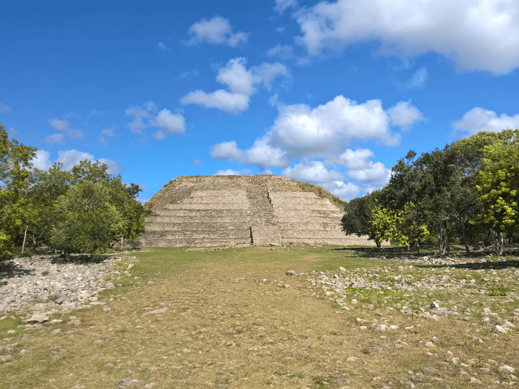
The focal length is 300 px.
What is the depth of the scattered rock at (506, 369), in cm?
652.0
